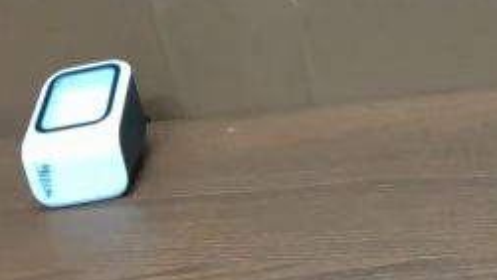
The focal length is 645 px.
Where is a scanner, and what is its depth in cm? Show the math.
Position in the image: (84, 134)
Opposite edges: (20, 148), (148, 121)
Span in the image = sqrt((148 - 20)^2 + (148 - 121)^2) = 131 px
Physical span: about 11.9 cm
Distance = focal length * physical span / span in the image = 645 * 11.9 / 131 = 58.6 cm
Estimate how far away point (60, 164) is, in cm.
54.7
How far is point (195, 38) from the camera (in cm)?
65.4
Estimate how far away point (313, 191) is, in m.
0.500
